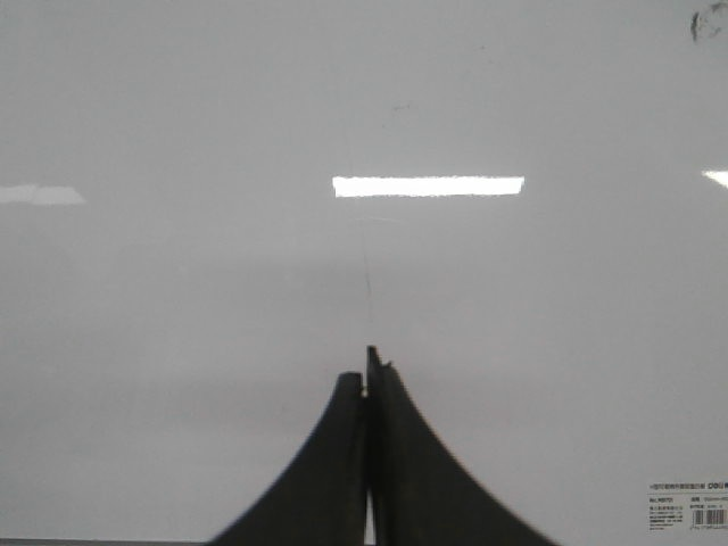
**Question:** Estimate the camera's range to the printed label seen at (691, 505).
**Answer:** 310 mm

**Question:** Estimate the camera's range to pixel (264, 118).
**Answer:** 304 mm

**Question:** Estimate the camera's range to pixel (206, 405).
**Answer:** 316 mm

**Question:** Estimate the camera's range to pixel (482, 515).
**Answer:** 66 mm

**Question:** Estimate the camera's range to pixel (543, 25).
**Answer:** 297 mm

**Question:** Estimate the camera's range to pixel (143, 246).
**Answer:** 312 mm

